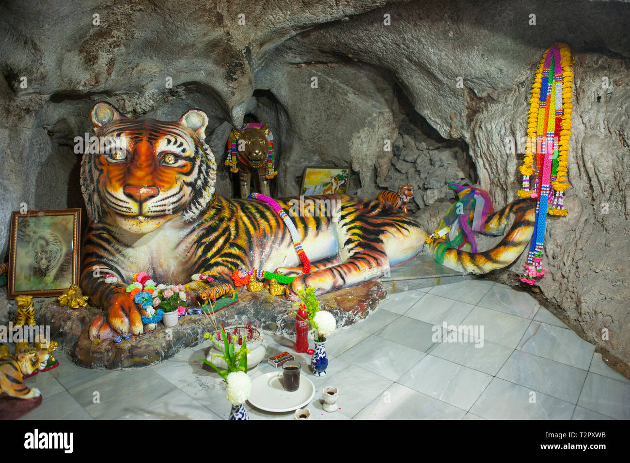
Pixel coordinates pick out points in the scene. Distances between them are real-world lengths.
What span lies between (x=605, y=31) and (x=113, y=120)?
14.3ft

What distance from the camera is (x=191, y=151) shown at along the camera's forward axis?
12.2 ft

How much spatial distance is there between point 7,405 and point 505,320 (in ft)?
12.6

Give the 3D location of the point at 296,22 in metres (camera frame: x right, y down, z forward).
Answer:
(-0.19, -2.14, 4.40)

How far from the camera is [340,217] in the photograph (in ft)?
15.7

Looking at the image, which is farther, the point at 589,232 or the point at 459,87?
the point at 459,87

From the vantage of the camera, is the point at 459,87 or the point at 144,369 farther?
the point at 459,87

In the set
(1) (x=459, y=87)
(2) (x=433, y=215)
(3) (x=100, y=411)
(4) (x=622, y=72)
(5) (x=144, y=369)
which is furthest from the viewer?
(2) (x=433, y=215)

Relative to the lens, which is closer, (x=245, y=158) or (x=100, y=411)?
(x=100, y=411)

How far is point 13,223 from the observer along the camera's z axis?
3.84m

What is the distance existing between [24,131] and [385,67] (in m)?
4.04

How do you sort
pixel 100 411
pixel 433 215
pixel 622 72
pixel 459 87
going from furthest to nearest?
1. pixel 433 215
2. pixel 459 87
3. pixel 622 72
4. pixel 100 411

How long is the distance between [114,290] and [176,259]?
1.87 ft

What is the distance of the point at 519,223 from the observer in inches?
173

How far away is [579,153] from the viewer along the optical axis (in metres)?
4.13

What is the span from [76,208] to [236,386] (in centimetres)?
265

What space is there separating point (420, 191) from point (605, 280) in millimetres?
2864

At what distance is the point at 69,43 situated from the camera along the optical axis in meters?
3.70

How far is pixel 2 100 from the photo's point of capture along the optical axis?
362 cm

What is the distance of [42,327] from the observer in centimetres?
351

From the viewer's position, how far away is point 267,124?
21.7ft

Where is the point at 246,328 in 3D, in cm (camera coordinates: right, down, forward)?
(-53, 75, 336)

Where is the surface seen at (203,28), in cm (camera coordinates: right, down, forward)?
(-105, -193, 408)
